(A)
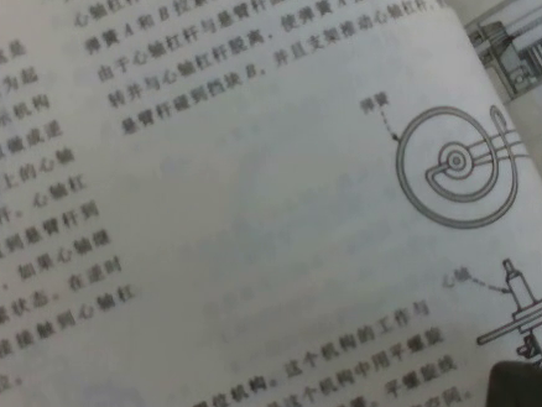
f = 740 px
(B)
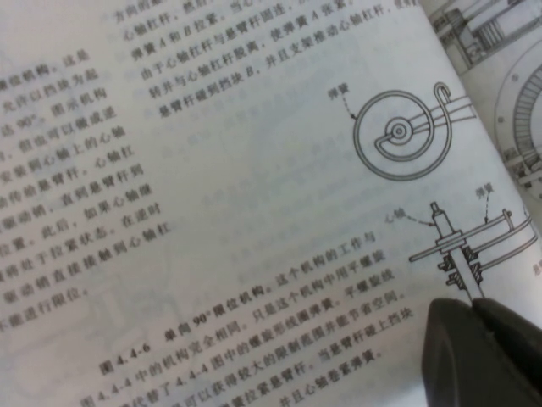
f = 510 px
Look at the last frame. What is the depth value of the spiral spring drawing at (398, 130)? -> 14.0 cm.
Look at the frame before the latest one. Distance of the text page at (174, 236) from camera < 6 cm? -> Nope.
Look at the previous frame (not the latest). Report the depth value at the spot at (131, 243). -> 13.6 cm.
